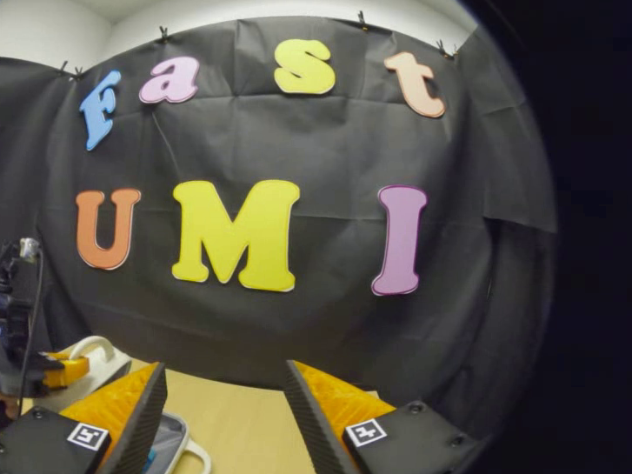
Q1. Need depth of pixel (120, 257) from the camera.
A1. 30.3 inches.

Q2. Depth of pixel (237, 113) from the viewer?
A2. 29.0 inches.

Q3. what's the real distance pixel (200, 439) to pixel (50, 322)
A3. 38.7 inches.

